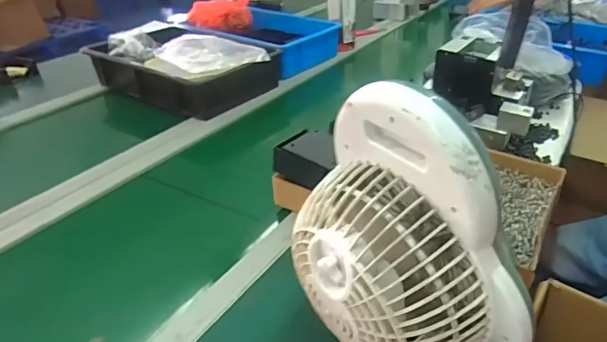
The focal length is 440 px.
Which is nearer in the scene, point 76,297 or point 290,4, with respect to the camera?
point 76,297

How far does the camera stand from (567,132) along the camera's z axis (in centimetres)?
85.2

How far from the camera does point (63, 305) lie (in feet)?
2.57

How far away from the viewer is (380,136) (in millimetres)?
383

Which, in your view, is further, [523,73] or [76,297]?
[523,73]

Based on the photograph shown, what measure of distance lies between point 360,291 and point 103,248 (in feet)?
2.02

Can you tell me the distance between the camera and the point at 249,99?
106.7cm

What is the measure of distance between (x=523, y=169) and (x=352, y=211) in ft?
1.53

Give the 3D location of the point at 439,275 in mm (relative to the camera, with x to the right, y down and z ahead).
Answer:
(105, 80, 330)

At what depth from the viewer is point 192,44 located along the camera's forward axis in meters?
1.09

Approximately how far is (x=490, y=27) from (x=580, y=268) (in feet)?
1.91

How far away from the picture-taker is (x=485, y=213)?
0.32 m

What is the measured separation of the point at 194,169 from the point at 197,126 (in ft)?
0.32

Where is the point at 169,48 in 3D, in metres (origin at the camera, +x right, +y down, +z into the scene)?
(-0.313, -0.294, 1.118)

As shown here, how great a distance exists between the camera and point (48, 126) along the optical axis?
45.14 inches

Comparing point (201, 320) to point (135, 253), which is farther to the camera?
point (135, 253)

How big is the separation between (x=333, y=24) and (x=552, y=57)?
635 millimetres

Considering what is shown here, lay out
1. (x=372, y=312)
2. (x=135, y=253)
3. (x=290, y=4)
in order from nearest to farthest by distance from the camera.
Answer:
(x=372, y=312), (x=135, y=253), (x=290, y=4)

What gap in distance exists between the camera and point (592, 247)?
84.3cm

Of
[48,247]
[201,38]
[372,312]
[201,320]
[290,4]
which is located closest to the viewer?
[372,312]

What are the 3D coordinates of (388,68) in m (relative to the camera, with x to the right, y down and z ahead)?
(0.356, -0.420, 1.792)

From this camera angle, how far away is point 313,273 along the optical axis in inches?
15.56

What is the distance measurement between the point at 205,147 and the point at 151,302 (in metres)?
0.32
